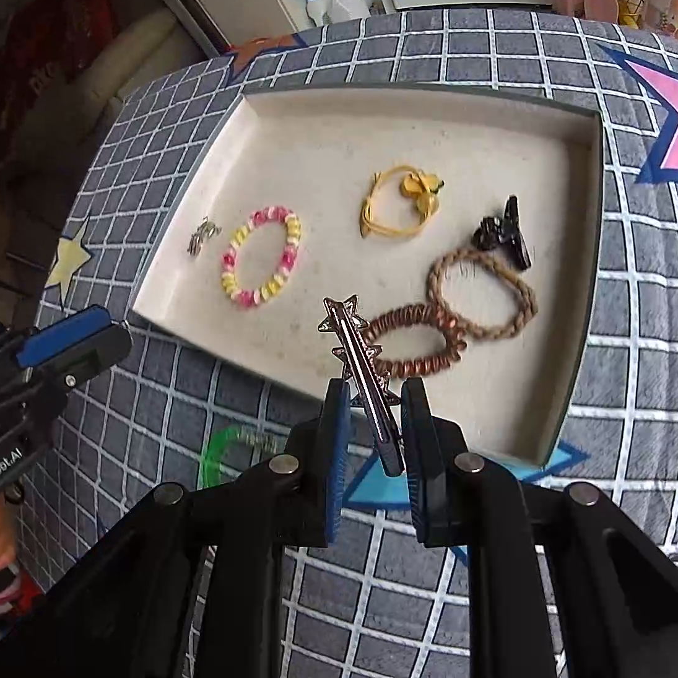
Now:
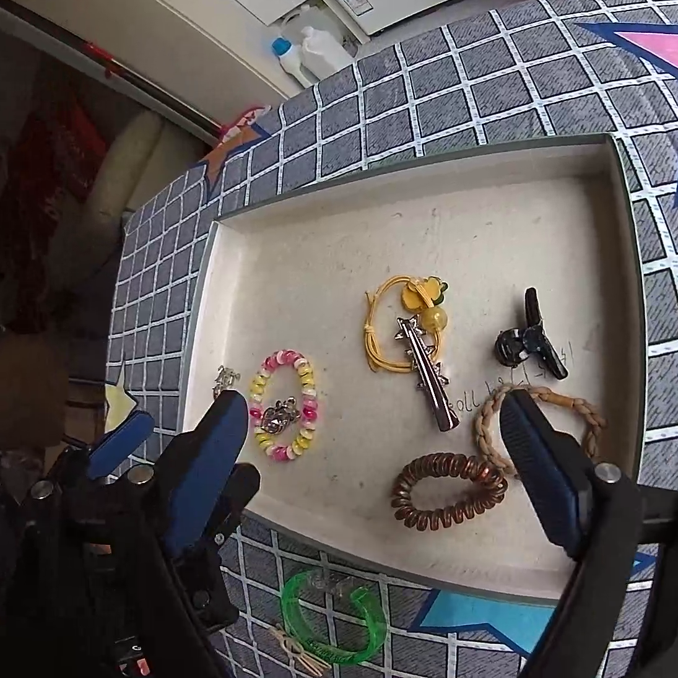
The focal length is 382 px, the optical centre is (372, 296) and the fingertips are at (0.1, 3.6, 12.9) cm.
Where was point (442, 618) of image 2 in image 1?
[373, 492]
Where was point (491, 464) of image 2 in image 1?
[454, 318]
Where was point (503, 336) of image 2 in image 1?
[486, 222]
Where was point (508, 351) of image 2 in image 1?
[487, 233]
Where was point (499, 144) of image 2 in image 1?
[512, 95]
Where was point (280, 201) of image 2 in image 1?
[310, 89]
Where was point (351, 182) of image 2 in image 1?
[381, 89]
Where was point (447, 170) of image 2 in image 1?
[464, 103]
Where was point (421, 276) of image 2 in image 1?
[423, 171]
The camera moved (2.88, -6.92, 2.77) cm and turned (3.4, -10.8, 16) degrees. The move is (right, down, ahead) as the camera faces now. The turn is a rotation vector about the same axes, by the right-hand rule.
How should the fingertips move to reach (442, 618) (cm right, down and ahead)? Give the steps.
Same point in image 1: (373, 492)
Lens distortion: too large to triangulate
Depth by eye ≈ 15.3 cm
Right of the camera ≈ 3.9 cm
Down from the camera ≈ 17.9 cm
From the fingertips = (right, down, depth) - fingertips = (3.9, 17.9, 15.3) - (0.1, 3.6, 12.9) = (3.8, 14.3, 2.4) cm
Between the fingers? no
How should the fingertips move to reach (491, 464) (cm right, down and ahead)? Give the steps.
Same point in image 1: (454, 318)
Lens distortion: too large to triangulate
Depth by eye ≈ 15.4 cm
Right of the camera ≈ 5.4 cm
Down from the camera ≈ 7.6 cm
From the fingertips = (right, down, depth) - fingertips = (5.4, 7.6, 15.4) - (0.1, 3.6, 12.9) = (5.3, 4.0, 2.5) cm
Between the fingers? no
